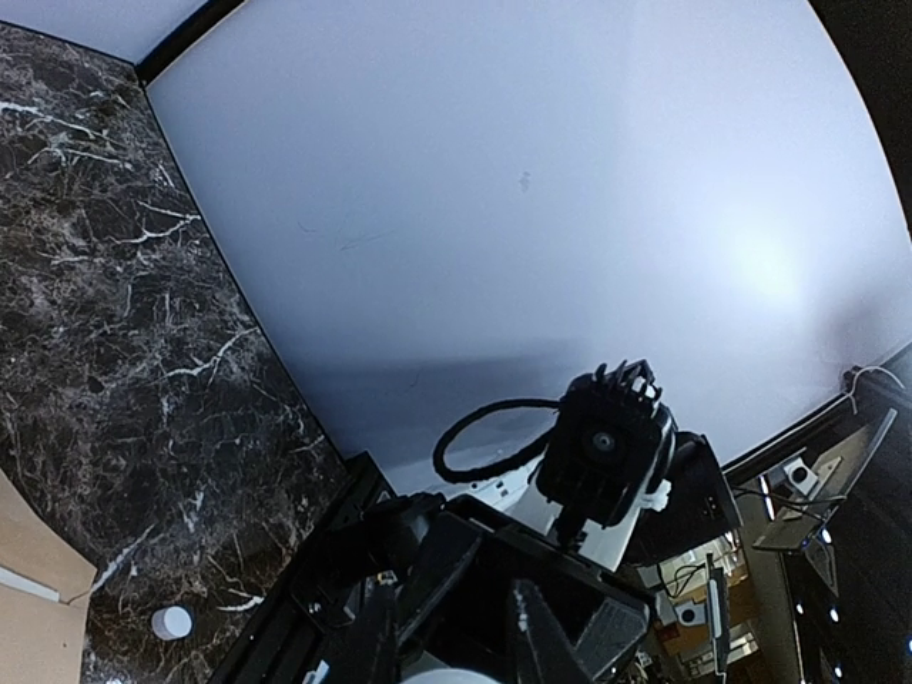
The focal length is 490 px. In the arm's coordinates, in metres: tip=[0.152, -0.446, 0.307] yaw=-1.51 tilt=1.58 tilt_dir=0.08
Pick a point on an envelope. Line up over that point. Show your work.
Envelope: at (46, 577)
Where the gripper would land: (11, 683)
Error right in the picture ≈ -0.020 m (measured in the arm's xy plane; from this camera angle, the point appears right of the landing spot)
Error up in the picture ≈ 0.074 m
Picture right, in the arm's axes = (cos(yaw), sin(yaw)) = (cos(-1.51), sin(-1.51)) = (0.061, -0.998)
Picture up, in the arm's axes = (-sin(yaw), cos(yaw)) = (0.998, 0.061)
Move = error right · picture right + error up · picture up = -0.020 · (0.061, -0.998) + 0.074 · (0.998, 0.061) = (0.073, 0.024) m
New position = tip + move = (0.152, -0.446) + (0.073, 0.024) = (0.225, -0.422) m
Distance to move = √(0.073² + 0.024²) = 0.077 m
Lined up before the move (within 0.02 m)? 0.077 ≥ 0.02, so no
